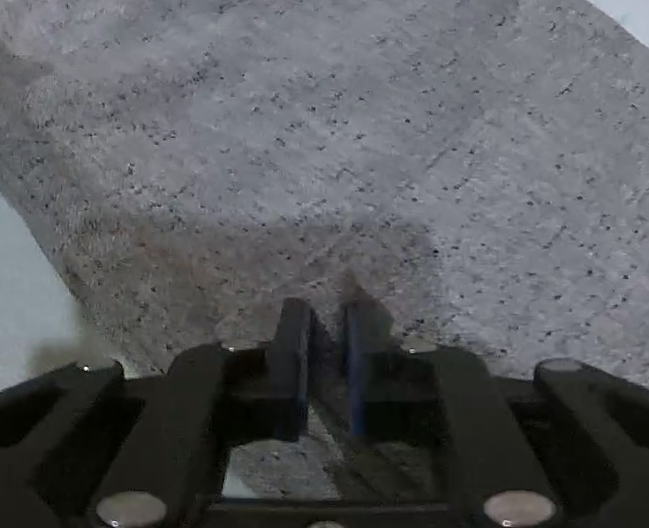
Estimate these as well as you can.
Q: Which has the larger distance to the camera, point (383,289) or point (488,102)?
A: Point (488,102).
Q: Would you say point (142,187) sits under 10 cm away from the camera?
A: No.
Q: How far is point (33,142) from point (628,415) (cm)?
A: 19.9 cm.
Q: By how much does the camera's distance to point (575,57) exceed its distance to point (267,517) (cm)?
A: 15.7 cm.
